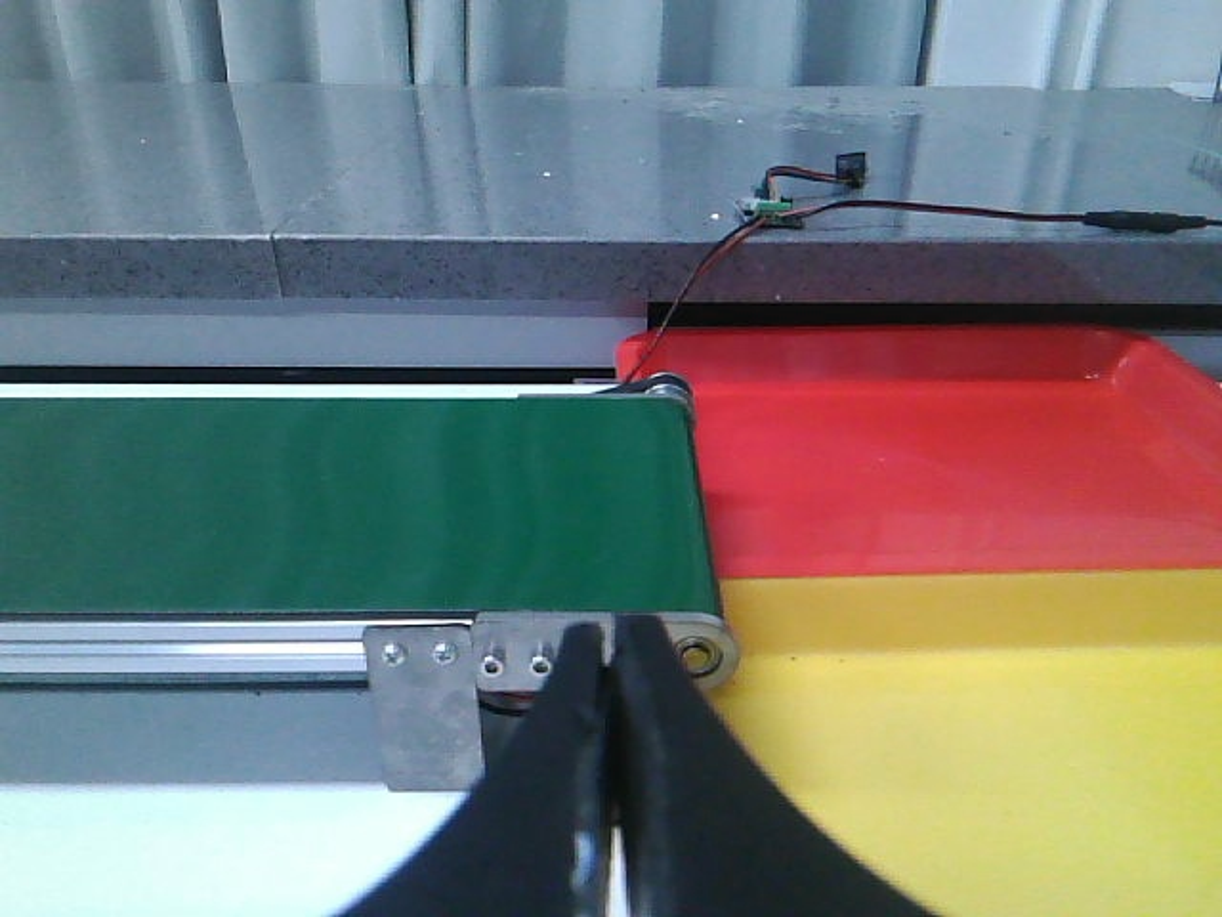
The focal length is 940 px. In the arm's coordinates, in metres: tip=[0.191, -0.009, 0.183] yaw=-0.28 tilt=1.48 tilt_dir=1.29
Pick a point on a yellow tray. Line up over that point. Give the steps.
Yellow tray: at (993, 744)
Where the gripper would land: below the picture
Error right in the picture ≈ 0.127 m
Error up in the picture ≈ 0.160 m
Picture right, in the arm's axes = (cos(yaw), sin(yaw)) = (cos(-0.28), sin(-0.28)) = (0.961, -0.276)
Picture up, in the arm's axes = (-sin(yaw), cos(yaw)) = (0.276, 0.961)
Move = error right * picture right + error up * picture up = 0.127 * (0.961, -0.276) + 0.160 * (0.276, 0.961) = (0.166, 0.119) m
Goal = tip + move = (0.191, -0.009) + (0.166, 0.119) = (0.357, 0.110) m
Length of the move = sqrt(0.166^2 + 0.119^2) = 0.204 m
Lined up before moving (within 0.02 m)? 0.204 >= 0.02, so no
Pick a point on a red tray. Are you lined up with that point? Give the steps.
Red tray: at (919, 449)
Where the gripper would land: below the picture
Error right in the picture ≈ 0.163 m
Error up in the picture ≈ 0.368 m
Picture right, in the arm's axes = (cos(yaw), sin(yaw)) = (cos(-0.28), sin(-0.28)) = (0.961, -0.276)
Picture up, in the arm's axes = (-sin(yaw), cos(yaw)) = (0.276, 0.961)
Move = error right * picture right + error up * picture up = 0.163 * (0.961, -0.276) + 0.368 * (0.276, 0.961) = (0.258, 0.309) m
Goal = tip + move = (0.191, -0.009) + (0.258, 0.309) = (0.449, 0.300) m
Length of the move = sqrt(0.258^2 + 0.309^2) = 0.403 m
Lined up (within 0.02 m)? 0.403 >= 0.02, so no
